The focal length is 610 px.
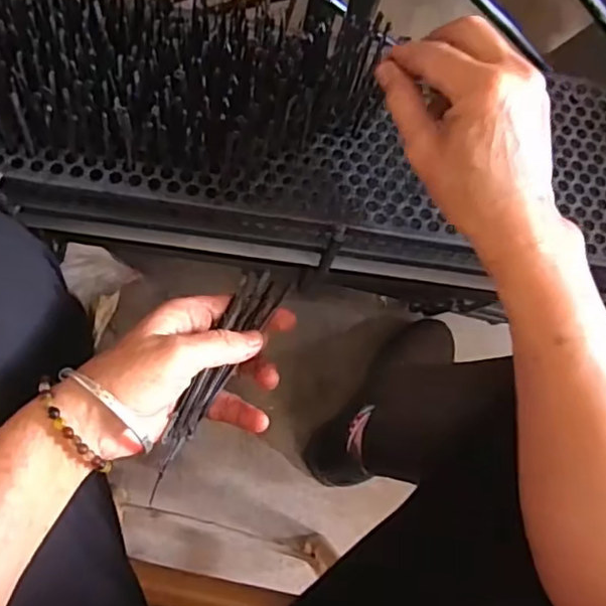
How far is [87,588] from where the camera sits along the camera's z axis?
0.372 m

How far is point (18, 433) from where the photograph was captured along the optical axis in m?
0.300

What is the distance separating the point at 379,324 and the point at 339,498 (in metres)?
0.227

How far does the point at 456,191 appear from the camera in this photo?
0.318 meters

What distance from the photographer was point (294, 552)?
0.748m

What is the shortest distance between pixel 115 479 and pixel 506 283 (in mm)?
592

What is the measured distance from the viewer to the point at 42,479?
1.000 ft

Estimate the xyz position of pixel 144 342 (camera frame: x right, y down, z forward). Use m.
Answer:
(-0.085, 0.021, 0.320)

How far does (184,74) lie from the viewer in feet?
1.149

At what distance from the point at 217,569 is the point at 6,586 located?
19.76 inches

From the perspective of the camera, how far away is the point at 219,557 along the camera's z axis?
76.9 cm

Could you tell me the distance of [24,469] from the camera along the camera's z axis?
29.8 cm

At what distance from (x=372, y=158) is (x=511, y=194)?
12.6 centimetres

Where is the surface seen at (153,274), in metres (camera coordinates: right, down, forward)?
(-0.195, -0.036, 0.777)

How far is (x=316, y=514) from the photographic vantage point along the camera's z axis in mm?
786

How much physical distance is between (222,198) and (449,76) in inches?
5.81

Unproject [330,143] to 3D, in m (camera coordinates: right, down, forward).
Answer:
(0.016, -0.105, 0.408)

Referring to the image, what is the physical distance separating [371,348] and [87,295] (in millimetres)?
377
